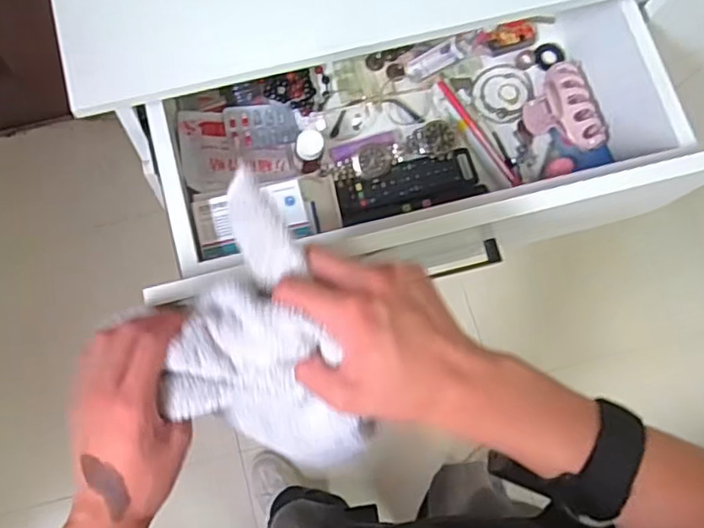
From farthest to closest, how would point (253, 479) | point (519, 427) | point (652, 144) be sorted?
point (253, 479), point (652, 144), point (519, 427)

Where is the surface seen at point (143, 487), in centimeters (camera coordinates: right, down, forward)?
(-13.3, 14.2, 39.4)

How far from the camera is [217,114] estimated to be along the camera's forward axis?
2.270ft

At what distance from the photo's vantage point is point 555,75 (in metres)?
0.750

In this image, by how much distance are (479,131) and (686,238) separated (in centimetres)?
113.6

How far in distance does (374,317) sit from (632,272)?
1469mm

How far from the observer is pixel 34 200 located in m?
1.633

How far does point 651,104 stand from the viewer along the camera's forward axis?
659mm

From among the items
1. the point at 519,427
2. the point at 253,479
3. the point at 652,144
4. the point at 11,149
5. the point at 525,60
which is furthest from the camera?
the point at 11,149

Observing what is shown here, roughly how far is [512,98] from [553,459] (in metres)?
0.497

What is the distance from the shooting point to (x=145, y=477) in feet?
1.296

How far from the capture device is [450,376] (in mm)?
377

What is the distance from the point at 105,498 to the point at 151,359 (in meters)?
0.091

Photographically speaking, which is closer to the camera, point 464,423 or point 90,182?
point 464,423

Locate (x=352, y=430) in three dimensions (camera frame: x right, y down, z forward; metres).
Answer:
(0.000, 0.115, 0.445)

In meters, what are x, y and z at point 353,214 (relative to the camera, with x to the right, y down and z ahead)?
(0.001, -0.054, 0.698)

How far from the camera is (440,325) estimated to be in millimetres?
388

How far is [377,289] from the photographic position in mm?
374

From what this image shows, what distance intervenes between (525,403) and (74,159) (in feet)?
5.305

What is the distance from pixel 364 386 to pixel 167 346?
13.1cm

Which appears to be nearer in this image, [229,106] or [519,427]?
[519,427]

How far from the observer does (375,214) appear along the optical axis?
699 mm
